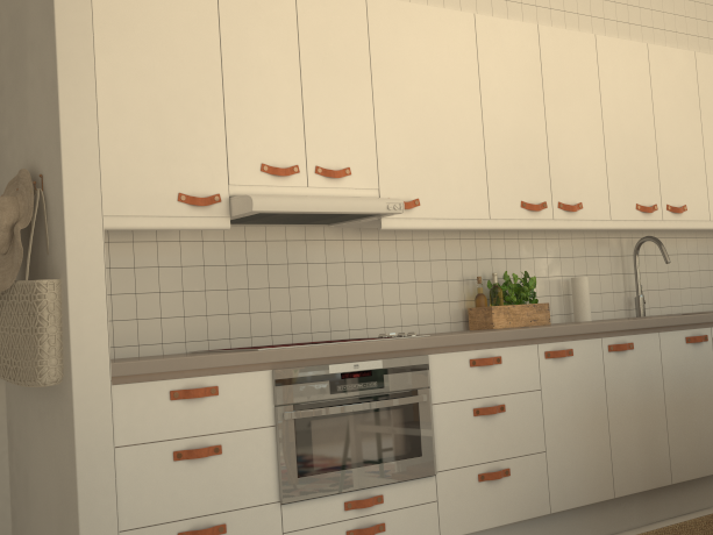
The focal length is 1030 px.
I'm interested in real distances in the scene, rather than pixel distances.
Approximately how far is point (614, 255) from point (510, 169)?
1.18 m

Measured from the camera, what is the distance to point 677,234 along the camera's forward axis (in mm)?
5798

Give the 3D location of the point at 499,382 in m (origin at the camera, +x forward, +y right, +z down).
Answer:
(4.12, 0.57, 0.46)

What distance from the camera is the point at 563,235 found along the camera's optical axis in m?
5.24

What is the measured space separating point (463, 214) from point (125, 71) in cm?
158

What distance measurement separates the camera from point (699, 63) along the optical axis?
18.0ft

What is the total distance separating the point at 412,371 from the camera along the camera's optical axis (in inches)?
151

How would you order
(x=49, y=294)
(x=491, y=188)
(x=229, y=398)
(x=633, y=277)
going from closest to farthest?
1. (x=49, y=294)
2. (x=229, y=398)
3. (x=491, y=188)
4. (x=633, y=277)

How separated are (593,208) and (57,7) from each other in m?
2.75

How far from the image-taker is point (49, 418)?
10.5 feet

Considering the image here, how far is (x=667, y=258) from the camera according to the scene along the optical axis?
5.27 metres

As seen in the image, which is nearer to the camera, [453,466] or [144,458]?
[144,458]

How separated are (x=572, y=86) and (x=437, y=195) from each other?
1049 mm

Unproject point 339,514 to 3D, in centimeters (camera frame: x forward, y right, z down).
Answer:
(362, -6, 86)

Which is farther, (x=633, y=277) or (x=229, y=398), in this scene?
(x=633, y=277)

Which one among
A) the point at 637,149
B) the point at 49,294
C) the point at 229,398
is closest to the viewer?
the point at 49,294

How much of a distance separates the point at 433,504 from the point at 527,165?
1.63 meters

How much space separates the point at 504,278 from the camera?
4.81 m

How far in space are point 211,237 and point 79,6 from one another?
1.16 meters

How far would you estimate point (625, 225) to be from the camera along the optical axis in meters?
5.02

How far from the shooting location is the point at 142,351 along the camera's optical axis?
383 centimetres

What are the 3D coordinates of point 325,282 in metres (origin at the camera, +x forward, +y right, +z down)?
(4.34, -0.13, 0.06)

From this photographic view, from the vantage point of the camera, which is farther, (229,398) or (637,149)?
(637,149)
